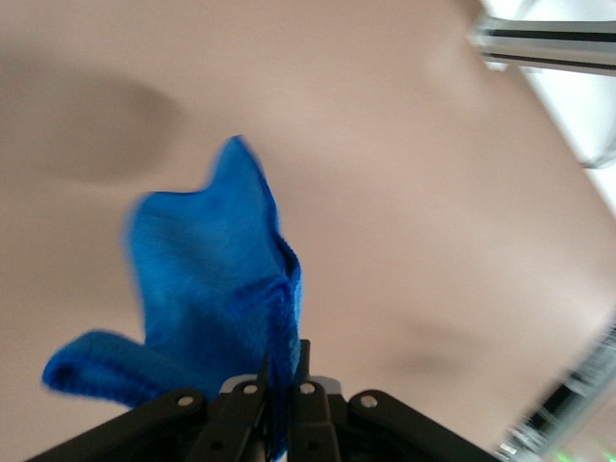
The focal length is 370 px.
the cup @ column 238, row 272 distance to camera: Not in this picture.
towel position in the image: column 207, row 279
